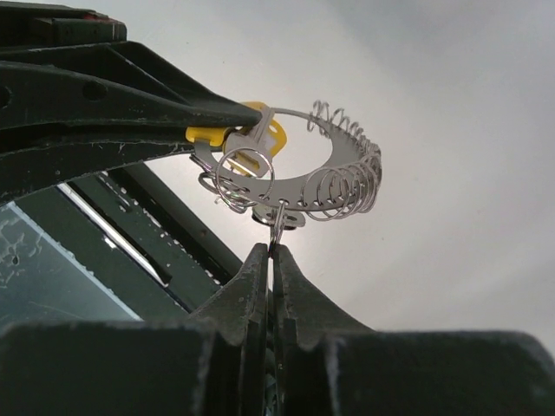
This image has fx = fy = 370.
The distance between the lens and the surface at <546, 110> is 12.8 inches.
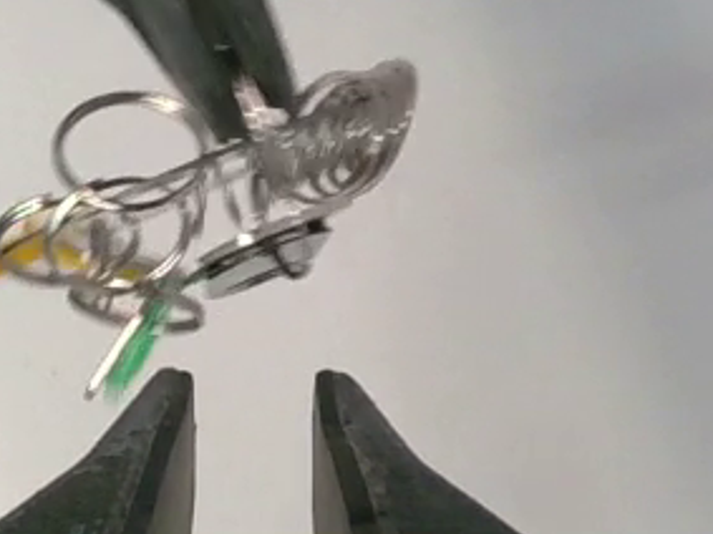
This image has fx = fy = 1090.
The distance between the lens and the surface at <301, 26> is 17.2 inches.
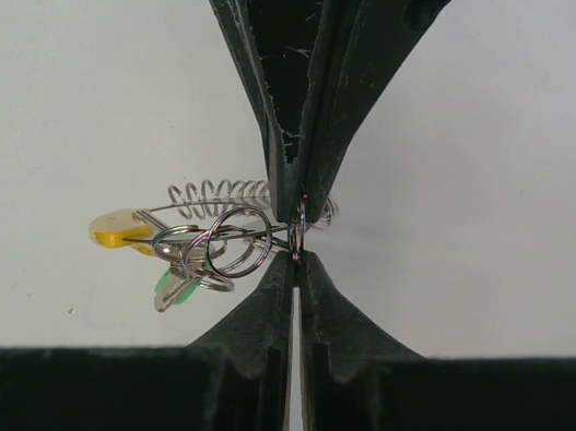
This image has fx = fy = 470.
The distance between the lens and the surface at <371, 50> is 3.7 inches.
